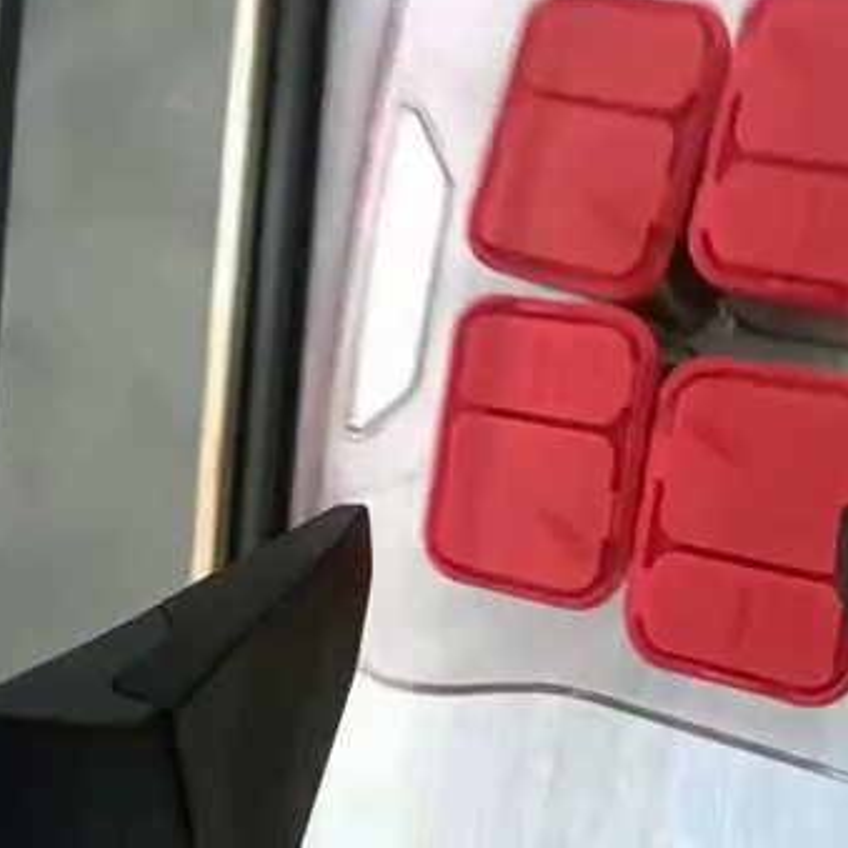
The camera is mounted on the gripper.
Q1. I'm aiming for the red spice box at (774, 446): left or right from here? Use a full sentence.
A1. In the photo, the red spice box at (774, 446) is found to the right of the gripper.

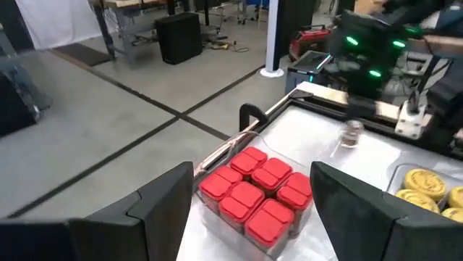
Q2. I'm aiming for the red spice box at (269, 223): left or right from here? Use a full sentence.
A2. In the photo, the red spice box at (269, 223) is found to the right of the gripper.

